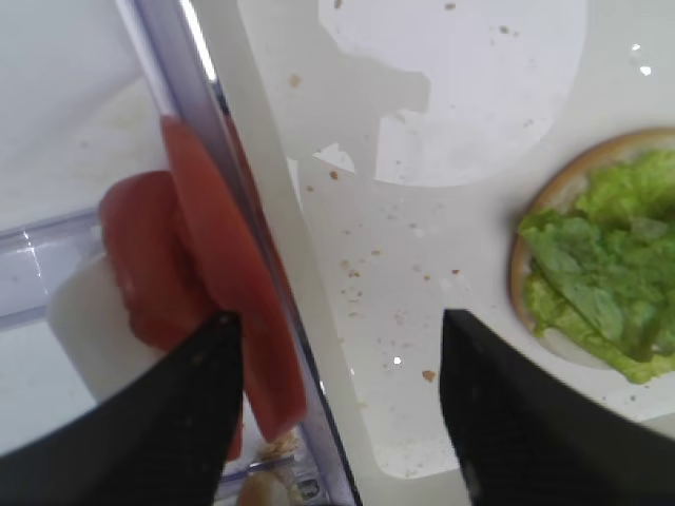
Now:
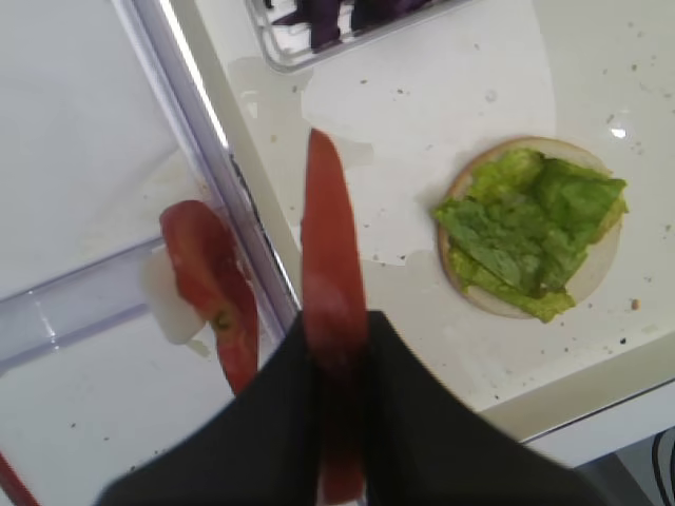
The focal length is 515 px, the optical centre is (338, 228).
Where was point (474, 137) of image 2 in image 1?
[599, 117]
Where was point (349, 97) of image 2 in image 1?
[426, 29]
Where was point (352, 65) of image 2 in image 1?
out of view
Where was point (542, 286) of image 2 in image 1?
[653, 348]
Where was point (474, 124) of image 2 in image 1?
[605, 97]
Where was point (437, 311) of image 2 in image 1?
hidden
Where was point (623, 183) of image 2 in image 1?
out of view
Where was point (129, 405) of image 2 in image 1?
[58, 414]
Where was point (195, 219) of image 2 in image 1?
[156, 212]
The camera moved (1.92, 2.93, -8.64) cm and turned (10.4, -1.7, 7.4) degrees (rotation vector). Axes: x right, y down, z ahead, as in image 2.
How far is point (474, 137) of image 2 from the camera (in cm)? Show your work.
In image 1: (599, 117)
Lens distortion: small
Without the rotation = (599, 117) rotated by (-10.4, 1.7, -7.4) degrees = (600, 178)
Parallax in x = 600 - 474 = 126 px
Pixels from centre = 600 - 338 = 262 px
Depth = (focal length * move right - pixels from centre * move ahead) / parallax = (515 * 1.92 - 262 * (-8.64)) / 126 = (988.8 - (-2263.68)) / 126 = 3252.48 / 126 = 25.8 cm
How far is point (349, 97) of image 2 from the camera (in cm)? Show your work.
In image 1: (426, 29)
Lens distortion: small
Without the rotation = (426, 29) rotated by (-10.4, 1.7, -7.4) degrees = (417, 120)
Parallax in x = 417 - 349 = 68 px
Pixels from centre = 417 - 338 = 79 px
Depth = (focal length * move right - pixels from centre * move ahead) / parallax = (515 * 1.92 - 79 * (-8.64)) / 68 = (988.8 - (-682.56)) / 68 = 1671.36 / 68 = 24.6 cm
